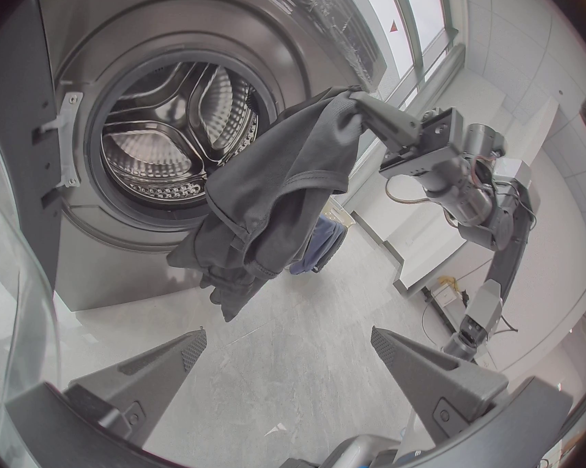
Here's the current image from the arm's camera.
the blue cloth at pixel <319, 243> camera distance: 0.750 meters
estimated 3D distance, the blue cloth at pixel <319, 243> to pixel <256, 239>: 0.615 meters
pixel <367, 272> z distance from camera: 1.530 meters
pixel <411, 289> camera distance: 1.574 meters
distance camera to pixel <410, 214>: 2.028 meters
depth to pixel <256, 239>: 0.154 meters
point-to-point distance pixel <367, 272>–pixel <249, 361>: 1.333 meters
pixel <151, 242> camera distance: 0.308 meters
